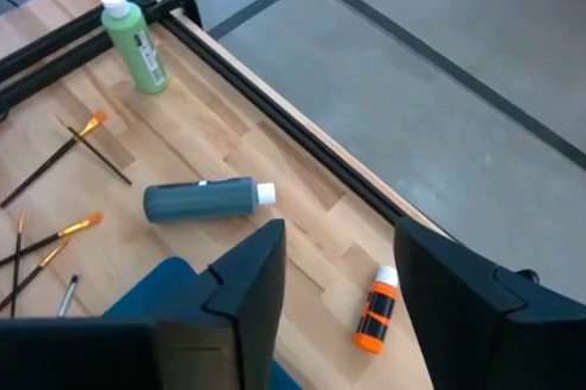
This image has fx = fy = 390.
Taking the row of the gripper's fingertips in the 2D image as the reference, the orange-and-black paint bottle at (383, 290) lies below it.
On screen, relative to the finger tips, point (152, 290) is lower.
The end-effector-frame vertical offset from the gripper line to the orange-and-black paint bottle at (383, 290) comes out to 24 centimetres down.
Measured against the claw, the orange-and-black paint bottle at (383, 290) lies right.
